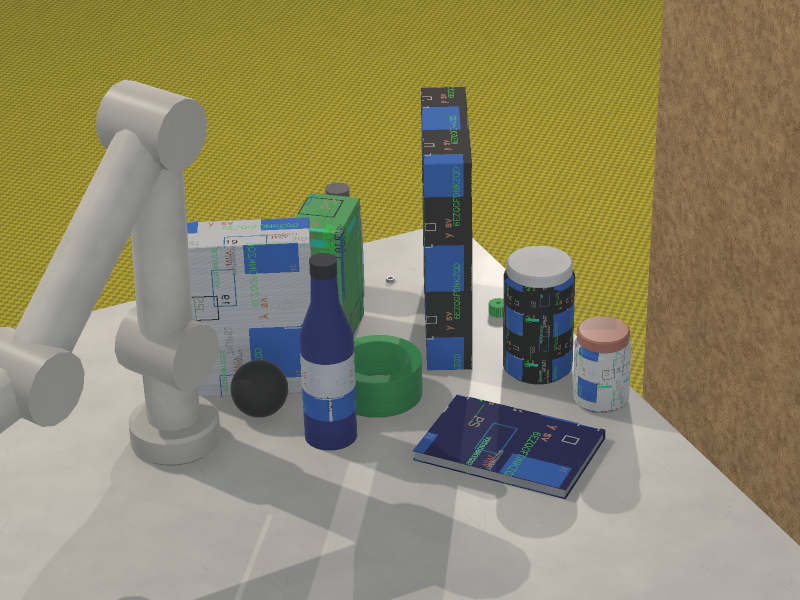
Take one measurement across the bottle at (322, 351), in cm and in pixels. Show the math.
Physical size ≈ 5.8 cm
Opposite edges: (300, 353), (353, 350)
Apparent size = √((353 − 300)² + (353 − 350)²) = 53 px
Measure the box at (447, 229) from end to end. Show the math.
Physical size ≈ 34.0 cm
Opposite edges: (445, 87), (450, 369)
Apparent size = √((450 − 445)² + (369 − 87)²) = 282 px
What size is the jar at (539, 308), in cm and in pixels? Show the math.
Physical size ≈ 16.3 cm
Opposite edges: (539, 246), (539, 384)
Apparent size = 384 − 246 = 138 px
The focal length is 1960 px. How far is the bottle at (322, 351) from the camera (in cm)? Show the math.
Depth = focal length × physical size / apparent size = 1960 × 5.8 / 53 = 214.5 cm
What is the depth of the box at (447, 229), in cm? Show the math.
Depth = focal length × physical size / apparent size = 1960 × 34.0 / 282 = 236.3 cm
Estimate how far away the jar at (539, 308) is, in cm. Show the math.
Depth = focal length × physical size / apparent size = 1960 × 16.3 / 138 = 231.5 cm
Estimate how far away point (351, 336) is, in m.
2.157
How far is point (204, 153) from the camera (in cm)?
456.2
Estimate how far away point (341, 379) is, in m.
2.168
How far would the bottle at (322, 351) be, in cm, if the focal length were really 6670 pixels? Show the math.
Depth = focal length × physical size / apparent size = 6670 × 5.8 / 53 = 729.9 cm
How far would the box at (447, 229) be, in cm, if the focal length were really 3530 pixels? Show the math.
Depth = focal length × physical size / apparent size = 3530 × 34.0 / 282 = 425.6 cm
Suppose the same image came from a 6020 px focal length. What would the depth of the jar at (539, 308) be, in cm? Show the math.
Depth = focal length × physical size / apparent size = 6020 × 16.3 / 138 = 711.1 cm
